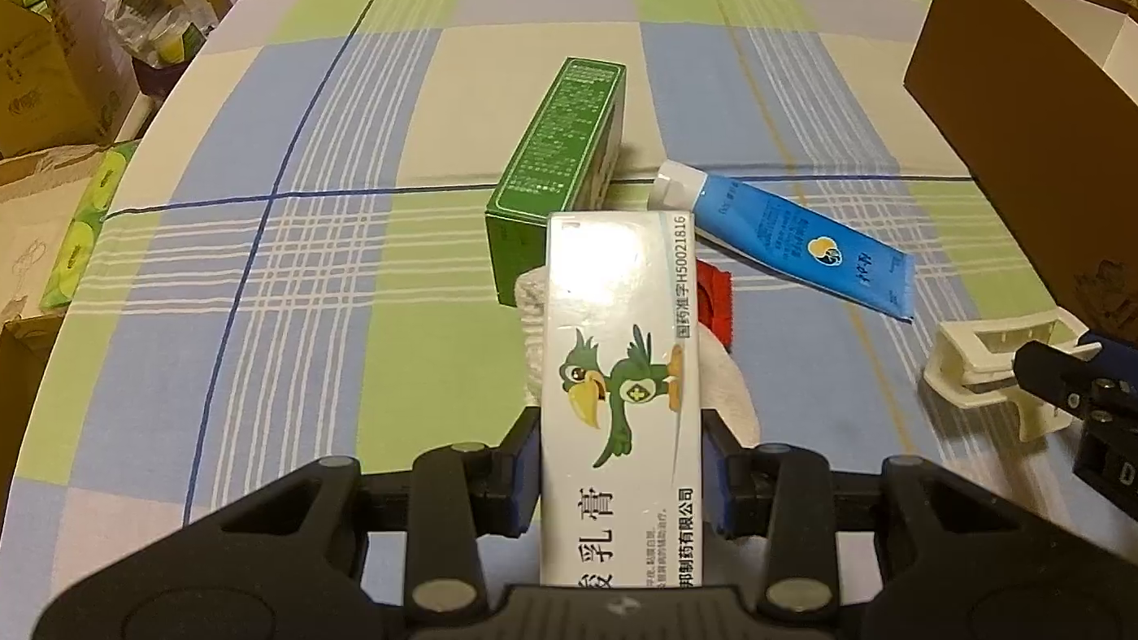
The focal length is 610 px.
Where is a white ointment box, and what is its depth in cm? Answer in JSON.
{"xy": [618, 341], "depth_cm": 13.9}
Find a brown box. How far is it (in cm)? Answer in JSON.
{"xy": [1046, 148], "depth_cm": 27.0}
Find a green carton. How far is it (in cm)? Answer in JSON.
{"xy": [560, 163], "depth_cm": 23.0}
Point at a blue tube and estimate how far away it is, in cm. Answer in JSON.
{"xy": [801, 246], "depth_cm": 27.7}
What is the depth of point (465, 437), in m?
0.21
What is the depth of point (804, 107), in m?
0.36
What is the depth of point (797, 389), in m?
0.23
